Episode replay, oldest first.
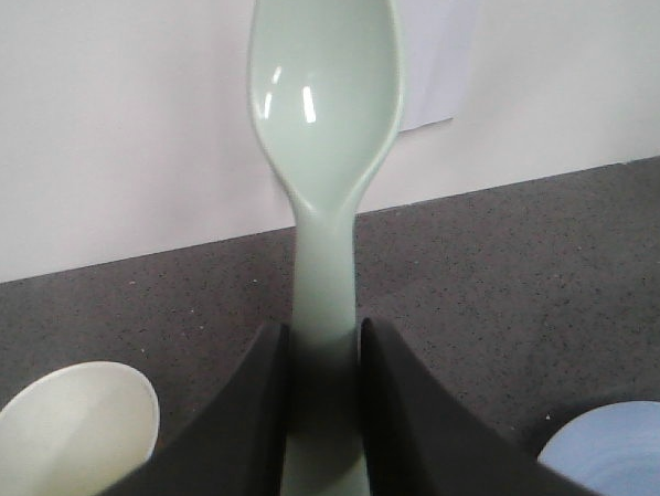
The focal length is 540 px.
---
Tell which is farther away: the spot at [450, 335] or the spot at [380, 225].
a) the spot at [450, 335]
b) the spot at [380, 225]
b) the spot at [380, 225]
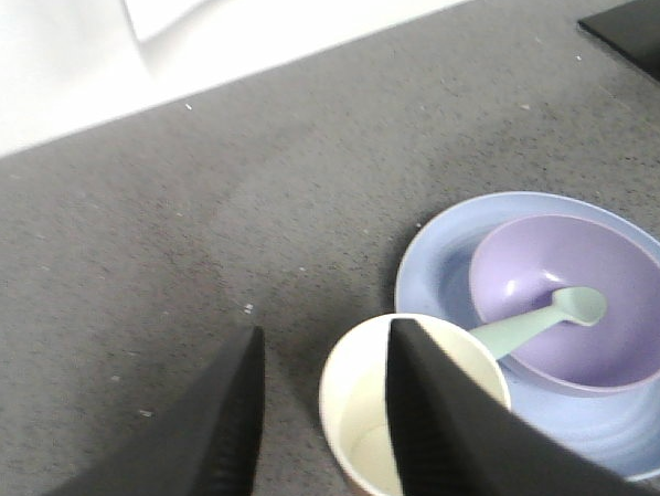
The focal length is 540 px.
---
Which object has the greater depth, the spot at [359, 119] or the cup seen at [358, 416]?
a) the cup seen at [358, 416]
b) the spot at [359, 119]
b) the spot at [359, 119]
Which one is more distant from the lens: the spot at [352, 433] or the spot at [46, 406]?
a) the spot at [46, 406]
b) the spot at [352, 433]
a) the spot at [46, 406]
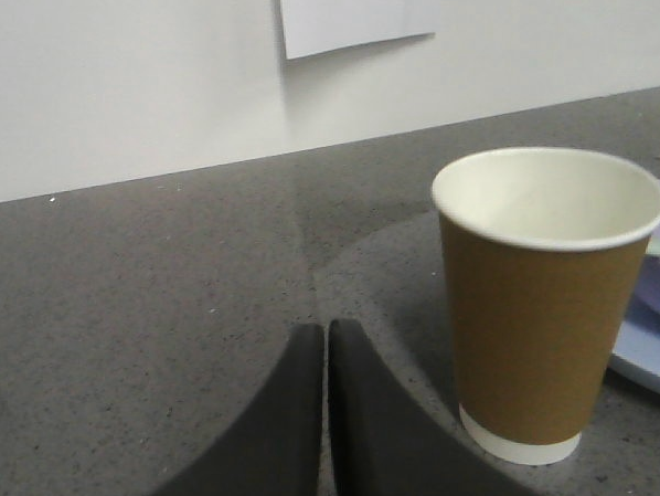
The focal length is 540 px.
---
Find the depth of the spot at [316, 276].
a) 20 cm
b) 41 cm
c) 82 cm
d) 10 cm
b) 41 cm
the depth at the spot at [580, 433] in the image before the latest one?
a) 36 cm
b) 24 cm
a) 36 cm
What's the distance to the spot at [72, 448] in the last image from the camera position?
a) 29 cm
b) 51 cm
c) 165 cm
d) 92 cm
a) 29 cm
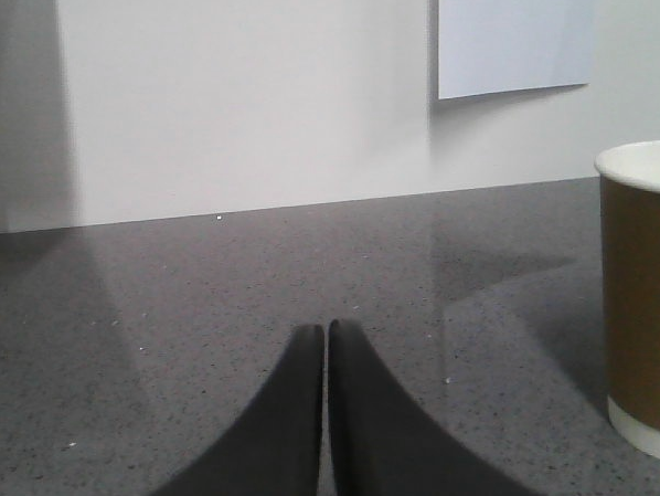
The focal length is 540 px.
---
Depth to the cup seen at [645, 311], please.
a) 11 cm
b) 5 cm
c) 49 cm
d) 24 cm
d) 24 cm
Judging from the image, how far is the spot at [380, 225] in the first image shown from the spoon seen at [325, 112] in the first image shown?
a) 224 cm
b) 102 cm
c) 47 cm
c) 47 cm
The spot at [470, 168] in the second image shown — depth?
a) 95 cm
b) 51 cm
b) 51 cm
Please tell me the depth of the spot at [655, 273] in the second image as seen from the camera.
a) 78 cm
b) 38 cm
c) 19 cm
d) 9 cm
b) 38 cm
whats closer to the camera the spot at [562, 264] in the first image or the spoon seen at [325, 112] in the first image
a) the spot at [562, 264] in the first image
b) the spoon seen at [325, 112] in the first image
b) the spoon seen at [325, 112] in the first image
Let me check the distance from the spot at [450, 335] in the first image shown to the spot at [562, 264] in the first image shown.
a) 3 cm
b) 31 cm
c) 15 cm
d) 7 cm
c) 15 cm
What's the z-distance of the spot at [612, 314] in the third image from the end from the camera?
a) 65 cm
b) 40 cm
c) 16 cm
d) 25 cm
b) 40 cm
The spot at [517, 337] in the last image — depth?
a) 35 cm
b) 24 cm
a) 35 cm
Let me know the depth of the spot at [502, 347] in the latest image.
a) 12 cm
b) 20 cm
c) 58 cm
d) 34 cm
d) 34 cm
